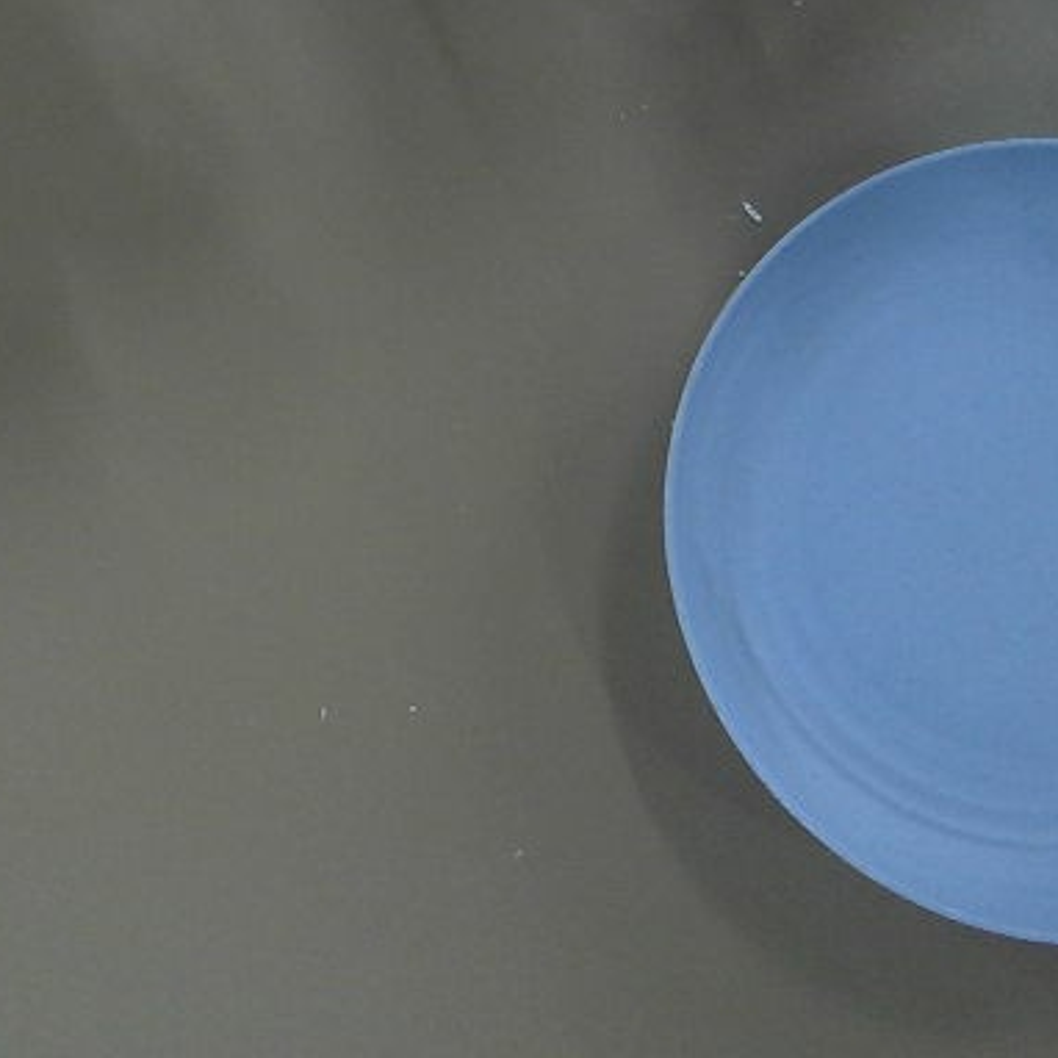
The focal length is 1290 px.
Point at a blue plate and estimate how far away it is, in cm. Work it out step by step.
Location: (1017, 563)
Opposite edges: (977, 145), (977, 926)
Span in pixels = 926 - 145 = 781 px
True span ≈ 22.2 cm
Depth = focal length * true span / span in pixels = 1290 * 22.2 / 781 = 36.7 cm
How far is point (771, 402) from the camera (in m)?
0.390
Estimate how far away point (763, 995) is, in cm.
37.1
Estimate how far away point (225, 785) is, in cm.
38.5
